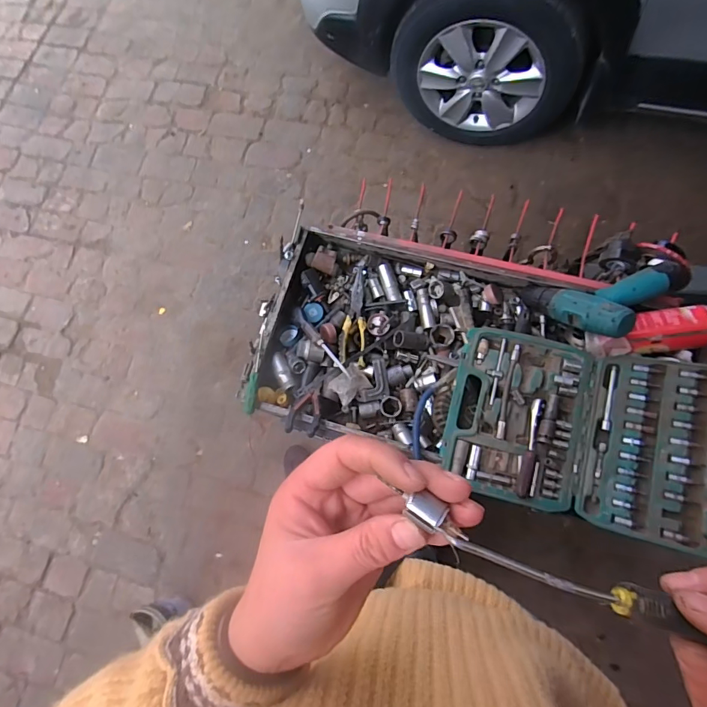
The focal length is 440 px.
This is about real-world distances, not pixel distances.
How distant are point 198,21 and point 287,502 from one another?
2.47 m

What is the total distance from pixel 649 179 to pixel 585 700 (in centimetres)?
161.1

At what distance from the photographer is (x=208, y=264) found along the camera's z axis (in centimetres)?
164.6

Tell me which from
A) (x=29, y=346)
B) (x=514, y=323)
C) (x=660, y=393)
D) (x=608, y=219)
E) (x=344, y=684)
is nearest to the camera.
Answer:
(x=344, y=684)

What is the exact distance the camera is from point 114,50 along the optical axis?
2061mm

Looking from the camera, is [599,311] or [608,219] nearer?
[599,311]

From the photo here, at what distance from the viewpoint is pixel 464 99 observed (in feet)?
4.68

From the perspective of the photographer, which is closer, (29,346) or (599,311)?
(599,311)

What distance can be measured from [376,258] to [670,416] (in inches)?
20.18

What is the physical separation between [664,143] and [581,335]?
116.3cm

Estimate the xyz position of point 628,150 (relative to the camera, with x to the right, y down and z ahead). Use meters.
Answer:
(0.928, -0.684, 1.470)

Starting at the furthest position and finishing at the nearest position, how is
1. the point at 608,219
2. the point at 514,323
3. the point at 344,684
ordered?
the point at 608,219, the point at 514,323, the point at 344,684

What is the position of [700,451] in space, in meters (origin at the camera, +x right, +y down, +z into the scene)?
(0.451, 0.127, 0.567)

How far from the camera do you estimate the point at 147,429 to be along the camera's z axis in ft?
4.91

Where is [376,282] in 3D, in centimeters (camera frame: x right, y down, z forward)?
(4.3, -13.0, 80.1)

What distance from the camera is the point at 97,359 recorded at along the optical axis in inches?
63.08

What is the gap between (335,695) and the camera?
0.23m

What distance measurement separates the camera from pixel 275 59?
1.83 meters

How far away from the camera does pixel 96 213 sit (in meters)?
1.79

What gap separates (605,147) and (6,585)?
7.957ft

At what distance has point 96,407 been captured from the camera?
153.1 centimetres

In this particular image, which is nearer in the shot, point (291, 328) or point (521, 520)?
point (291, 328)

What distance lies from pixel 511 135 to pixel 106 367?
5.428 feet
